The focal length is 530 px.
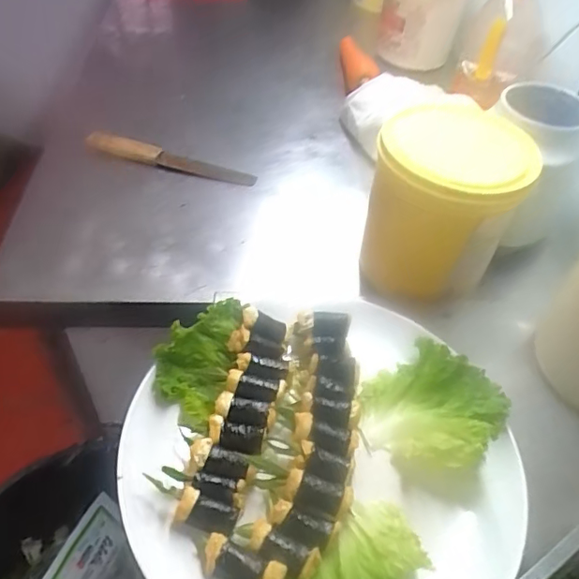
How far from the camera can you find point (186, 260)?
0.696 meters

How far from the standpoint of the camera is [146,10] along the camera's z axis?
4.422 ft

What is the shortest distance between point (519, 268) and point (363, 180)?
278 mm

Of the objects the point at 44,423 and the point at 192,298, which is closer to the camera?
the point at 192,298

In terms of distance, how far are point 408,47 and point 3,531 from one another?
114.4 cm

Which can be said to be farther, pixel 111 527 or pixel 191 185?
pixel 111 527

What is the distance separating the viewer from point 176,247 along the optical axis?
2.328 feet

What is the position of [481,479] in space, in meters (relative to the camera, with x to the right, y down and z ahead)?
(0.170, 0.169, 0.467)

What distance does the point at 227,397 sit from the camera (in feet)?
1.605

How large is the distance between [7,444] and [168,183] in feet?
3.078

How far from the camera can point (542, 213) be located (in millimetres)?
674

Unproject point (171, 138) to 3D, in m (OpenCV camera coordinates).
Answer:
(-0.230, -0.295, 1.028)

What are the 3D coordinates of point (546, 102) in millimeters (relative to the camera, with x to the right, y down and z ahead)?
(319, -232, 654)

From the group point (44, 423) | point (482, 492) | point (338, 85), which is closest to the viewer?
point (482, 492)

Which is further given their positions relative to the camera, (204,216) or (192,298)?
(204,216)

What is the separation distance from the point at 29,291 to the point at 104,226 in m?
0.147

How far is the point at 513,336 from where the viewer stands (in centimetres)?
61.6

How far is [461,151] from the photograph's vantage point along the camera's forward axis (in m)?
0.640

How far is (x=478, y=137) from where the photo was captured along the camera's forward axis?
2.075ft

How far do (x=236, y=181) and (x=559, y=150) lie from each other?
1.438 ft

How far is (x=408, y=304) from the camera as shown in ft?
2.125

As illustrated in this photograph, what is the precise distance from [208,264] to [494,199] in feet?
1.176

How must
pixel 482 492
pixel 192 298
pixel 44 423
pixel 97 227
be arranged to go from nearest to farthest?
pixel 482 492, pixel 192 298, pixel 97 227, pixel 44 423
